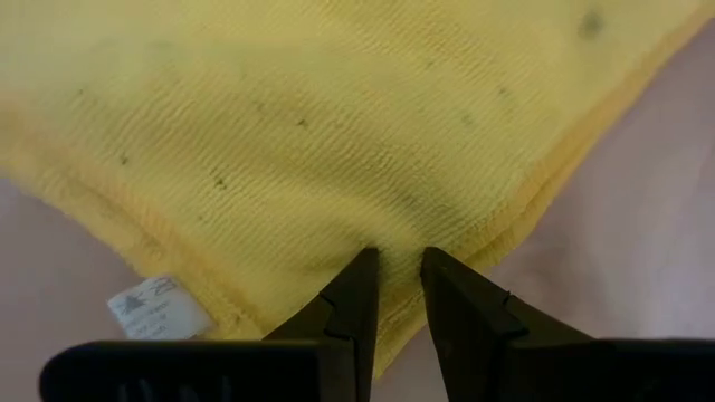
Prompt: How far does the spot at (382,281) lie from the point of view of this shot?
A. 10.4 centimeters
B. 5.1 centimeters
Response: A.

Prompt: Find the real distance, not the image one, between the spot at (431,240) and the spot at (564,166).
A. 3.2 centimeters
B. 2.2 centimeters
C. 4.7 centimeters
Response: C.

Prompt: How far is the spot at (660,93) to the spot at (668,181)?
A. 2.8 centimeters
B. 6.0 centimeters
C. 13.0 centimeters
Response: A.

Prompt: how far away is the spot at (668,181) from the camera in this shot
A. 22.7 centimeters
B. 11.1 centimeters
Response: B.

